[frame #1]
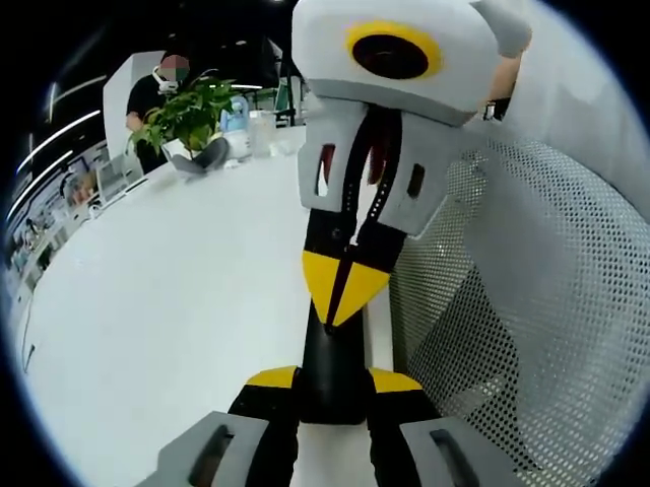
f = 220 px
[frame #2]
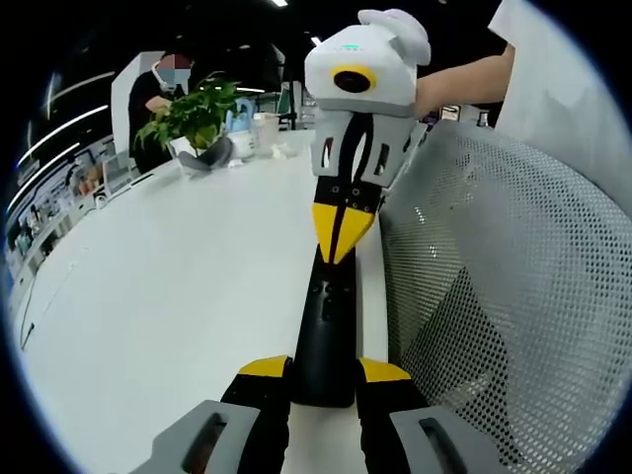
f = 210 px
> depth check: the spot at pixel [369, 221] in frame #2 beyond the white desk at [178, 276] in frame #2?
no
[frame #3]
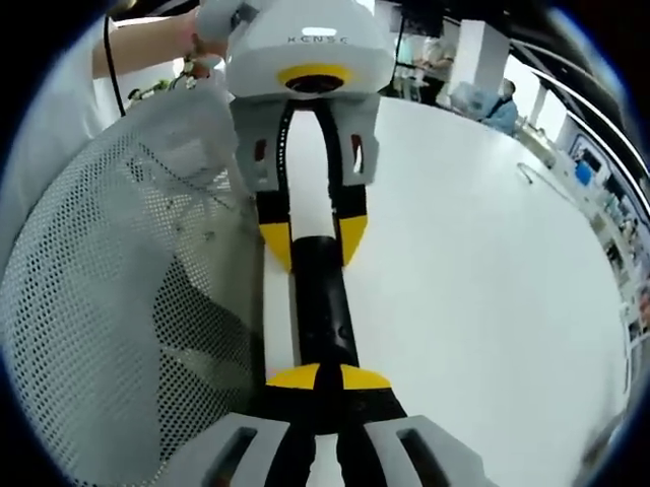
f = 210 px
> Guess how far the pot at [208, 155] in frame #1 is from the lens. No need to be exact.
19 inches
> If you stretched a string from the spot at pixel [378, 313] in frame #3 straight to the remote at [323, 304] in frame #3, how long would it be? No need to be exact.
2 inches
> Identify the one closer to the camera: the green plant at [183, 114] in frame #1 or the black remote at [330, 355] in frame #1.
the black remote
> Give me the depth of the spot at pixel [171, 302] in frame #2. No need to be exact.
6 inches
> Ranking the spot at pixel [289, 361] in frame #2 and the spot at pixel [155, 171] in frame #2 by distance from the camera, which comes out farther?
the spot at pixel [155, 171] in frame #2
